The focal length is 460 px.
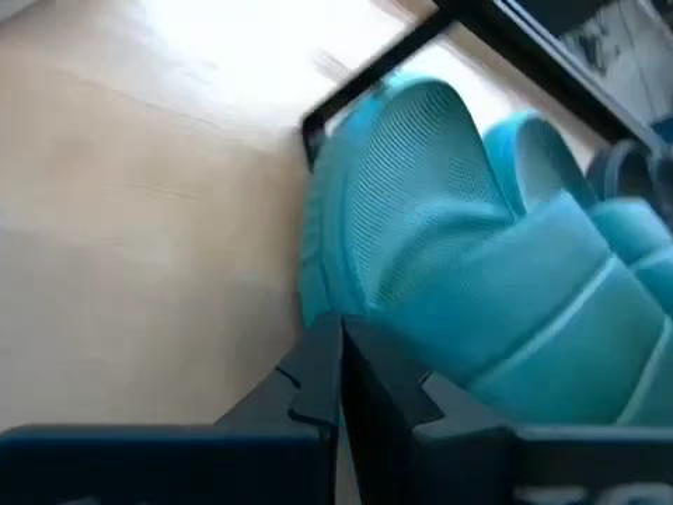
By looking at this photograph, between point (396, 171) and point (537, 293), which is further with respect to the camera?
point (396, 171)

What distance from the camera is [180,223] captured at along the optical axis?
4.68 inches

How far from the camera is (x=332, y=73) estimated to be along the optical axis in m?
0.186

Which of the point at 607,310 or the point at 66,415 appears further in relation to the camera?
the point at 607,310

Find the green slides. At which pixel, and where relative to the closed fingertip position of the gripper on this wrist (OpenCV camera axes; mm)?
(445, 240), offset (30, -24, 30)

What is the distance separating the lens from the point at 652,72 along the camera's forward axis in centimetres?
231.8

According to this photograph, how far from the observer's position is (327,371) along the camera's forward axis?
0.074m

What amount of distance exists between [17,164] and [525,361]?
123mm

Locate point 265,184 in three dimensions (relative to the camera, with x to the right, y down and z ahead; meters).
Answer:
(-0.023, -0.022, 0.143)

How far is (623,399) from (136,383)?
0.116 meters

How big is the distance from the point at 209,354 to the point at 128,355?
2.1 cm

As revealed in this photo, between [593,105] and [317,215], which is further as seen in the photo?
[593,105]

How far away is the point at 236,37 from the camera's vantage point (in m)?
0.155

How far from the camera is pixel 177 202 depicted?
120 millimetres

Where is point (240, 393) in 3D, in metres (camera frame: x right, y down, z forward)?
(-0.025, 0.037, 0.116)

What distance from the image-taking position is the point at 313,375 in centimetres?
7.2

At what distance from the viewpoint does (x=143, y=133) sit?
119 mm

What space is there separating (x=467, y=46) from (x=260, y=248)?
0.694 ft
